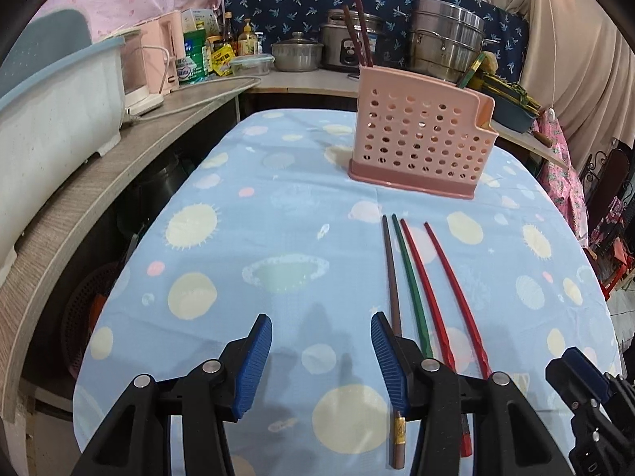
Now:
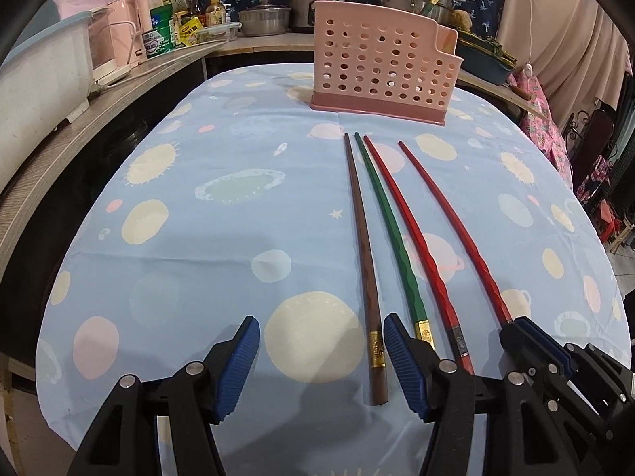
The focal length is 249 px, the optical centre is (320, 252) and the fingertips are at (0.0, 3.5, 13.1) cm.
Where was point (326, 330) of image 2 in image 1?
[357, 413]
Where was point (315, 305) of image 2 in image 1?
[352, 394]
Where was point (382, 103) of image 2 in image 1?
[419, 178]
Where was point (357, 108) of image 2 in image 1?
[394, 181]
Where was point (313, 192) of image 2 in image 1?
[355, 287]
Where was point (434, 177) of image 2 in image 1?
[461, 267]
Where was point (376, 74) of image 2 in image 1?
[415, 150]
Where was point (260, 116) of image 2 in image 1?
[301, 185]
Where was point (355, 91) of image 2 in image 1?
[394, 165]
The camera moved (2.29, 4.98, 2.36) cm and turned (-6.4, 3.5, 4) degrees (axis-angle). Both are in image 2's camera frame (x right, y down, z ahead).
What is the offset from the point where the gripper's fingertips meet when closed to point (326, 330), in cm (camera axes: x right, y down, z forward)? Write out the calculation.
Match in image 1: (357, 413)
Lens distortion: too large to triangulate
Depth: about 13.0 cm
Right of the camera = (x - centre x) * depth / focal length = (326 - 320) * 13.0 / 249 = 0.3 cm
Down from the camera = (y - centre y) * depth / focal length = (330 - 252) * 13.0 / 249 = 4.1 cm
Offset = (right, down, depth) - fingertips = (0.3, 4.1, 13.0) - (0.0, 3.5, 13.1) = (0.3, 0.6, -0.1) cm
Is that point where the fingertips would close? yes
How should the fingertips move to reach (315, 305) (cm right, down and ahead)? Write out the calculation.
Match in image 1: (352, 394)
Lens distortion: too large to triangulate
Depth: about 13.8 cm
Right of the camera = (x - centre x) * depth / focal length = (315 - 320) * 13.8 / 249 = -0.3 cm
Down from the camera = (y - centre y) * depth / focal length = (305 - 252) * 13.8 / 249 = 2.9 cm
Offset = (right, down, depth) - fingertips = (-0.3, 2.9, 13.8) - (0.0, 3.5, 13.1) = (-0.3, -0.6, 0.7) cm
Is that point where the fingertips would close? maybe
